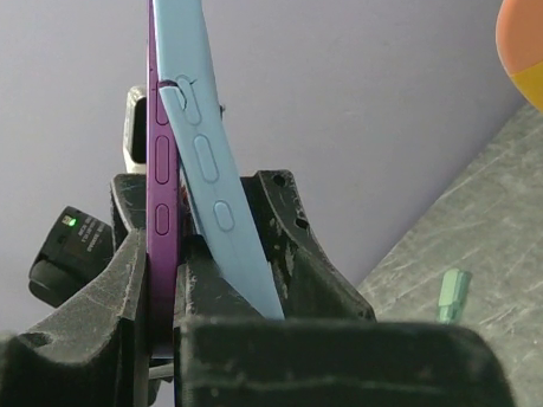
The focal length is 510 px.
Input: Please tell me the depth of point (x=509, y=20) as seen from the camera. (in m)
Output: About 0.439 metres from the camera.
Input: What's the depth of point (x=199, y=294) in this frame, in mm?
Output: 95 millimetres from the camera.
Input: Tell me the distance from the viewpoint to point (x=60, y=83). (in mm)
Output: Somewhere near 677 millimetres.
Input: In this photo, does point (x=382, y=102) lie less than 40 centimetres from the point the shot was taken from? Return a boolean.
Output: False
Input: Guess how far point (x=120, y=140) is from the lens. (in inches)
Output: Maybe 28.1 inches.
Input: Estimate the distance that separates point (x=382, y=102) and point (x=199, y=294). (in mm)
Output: I get 678 millimetres.
